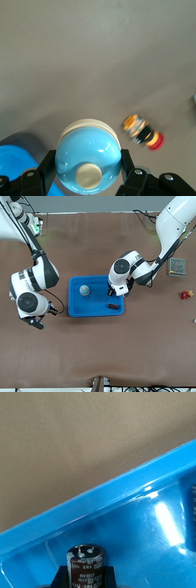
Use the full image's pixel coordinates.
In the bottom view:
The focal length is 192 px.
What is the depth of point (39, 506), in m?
0.160
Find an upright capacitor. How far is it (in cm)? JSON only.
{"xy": [85, 578], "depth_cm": 13.5}
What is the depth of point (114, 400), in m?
0.136
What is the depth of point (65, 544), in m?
0.163
